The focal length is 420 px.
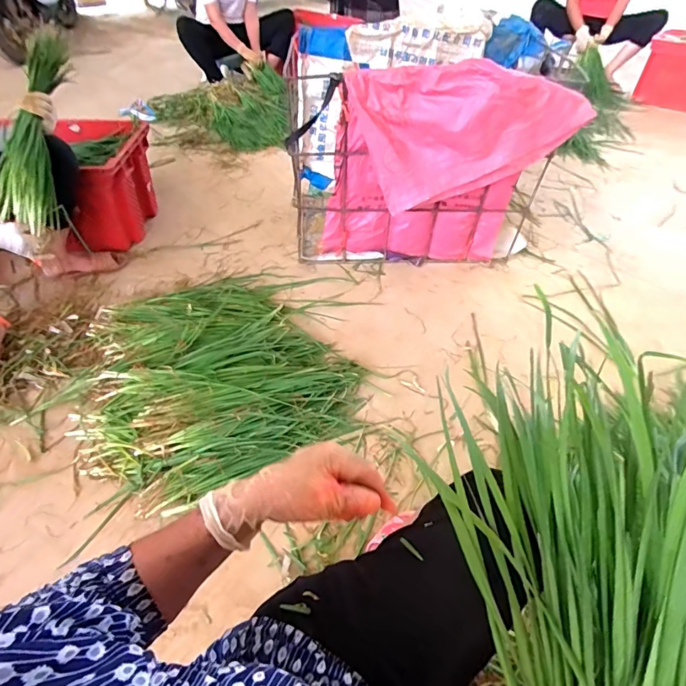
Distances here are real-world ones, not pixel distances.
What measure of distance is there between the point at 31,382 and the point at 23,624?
1.16 m

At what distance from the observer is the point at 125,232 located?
1.47 metres

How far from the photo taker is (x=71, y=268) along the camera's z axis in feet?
4.46

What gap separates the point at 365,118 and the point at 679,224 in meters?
1.46

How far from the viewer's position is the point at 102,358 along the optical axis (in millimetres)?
1110

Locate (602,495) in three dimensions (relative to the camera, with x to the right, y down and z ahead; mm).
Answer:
(235, 140, 386)

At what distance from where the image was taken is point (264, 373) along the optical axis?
1064 mm

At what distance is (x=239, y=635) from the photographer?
428mm

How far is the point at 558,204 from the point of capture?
185.1cm

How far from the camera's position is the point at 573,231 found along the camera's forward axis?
1.76 meters

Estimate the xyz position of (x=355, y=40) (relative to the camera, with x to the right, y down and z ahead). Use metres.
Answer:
(0.036, -1.017, 1.483)

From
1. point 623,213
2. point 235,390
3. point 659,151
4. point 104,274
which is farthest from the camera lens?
point 659,151

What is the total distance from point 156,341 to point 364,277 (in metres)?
0.72

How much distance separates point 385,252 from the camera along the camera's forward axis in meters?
1.49

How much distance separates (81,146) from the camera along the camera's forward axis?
141.2 centimetres

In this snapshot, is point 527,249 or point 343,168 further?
point 527,249

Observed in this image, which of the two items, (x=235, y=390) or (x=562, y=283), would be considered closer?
(x=235, y=390)

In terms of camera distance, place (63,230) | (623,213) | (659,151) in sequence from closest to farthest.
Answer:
(63,230)
(623,213)
(659,151)

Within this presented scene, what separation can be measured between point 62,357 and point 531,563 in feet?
4.14

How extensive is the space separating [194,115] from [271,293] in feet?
5.07

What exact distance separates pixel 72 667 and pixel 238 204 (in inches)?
66.32

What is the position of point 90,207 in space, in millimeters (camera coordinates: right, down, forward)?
(-800, -424, 1303)

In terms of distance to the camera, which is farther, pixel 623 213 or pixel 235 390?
pixel 623 213
